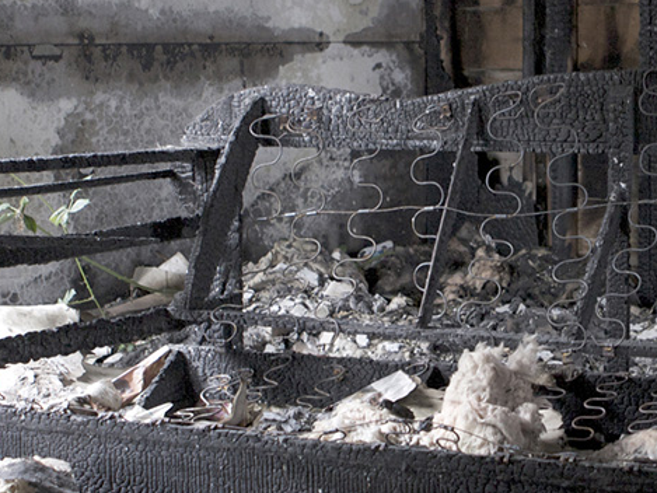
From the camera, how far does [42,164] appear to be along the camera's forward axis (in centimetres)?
371

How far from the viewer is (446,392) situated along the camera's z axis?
3537 millimetres

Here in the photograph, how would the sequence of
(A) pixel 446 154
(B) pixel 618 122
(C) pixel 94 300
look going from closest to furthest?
(B) pixel 618 122, (C) pixel 94 300, (A) pixel 446 154

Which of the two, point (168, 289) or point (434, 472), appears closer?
point (434, 472)

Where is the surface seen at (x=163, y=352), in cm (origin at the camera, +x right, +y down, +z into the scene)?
(-54, 35, 436)

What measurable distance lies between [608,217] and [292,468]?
56.4 inches

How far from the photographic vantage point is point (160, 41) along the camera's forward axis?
5.88m

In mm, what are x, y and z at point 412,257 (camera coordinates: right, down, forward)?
(427, 53, 6570)

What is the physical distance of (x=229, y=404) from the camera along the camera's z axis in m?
4.01

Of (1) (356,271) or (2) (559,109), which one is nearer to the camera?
(2) (559,109)

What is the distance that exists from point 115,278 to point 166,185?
462 millimetres

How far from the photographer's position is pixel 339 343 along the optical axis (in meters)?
5.53

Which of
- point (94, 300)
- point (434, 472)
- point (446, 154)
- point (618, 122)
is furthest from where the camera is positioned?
point (446, 154)

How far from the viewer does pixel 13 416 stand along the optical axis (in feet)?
11.5

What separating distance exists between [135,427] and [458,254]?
3.45 metres

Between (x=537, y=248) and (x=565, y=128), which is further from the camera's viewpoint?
(x=537, y=248)

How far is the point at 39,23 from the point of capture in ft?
18.0

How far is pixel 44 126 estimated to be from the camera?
5525 millimetres

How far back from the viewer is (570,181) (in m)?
6.35

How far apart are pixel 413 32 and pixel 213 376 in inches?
114

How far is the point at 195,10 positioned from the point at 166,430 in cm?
307

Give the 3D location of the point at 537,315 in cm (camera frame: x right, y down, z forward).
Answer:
(93, 31, 573)

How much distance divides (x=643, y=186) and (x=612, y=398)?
8.58 ft
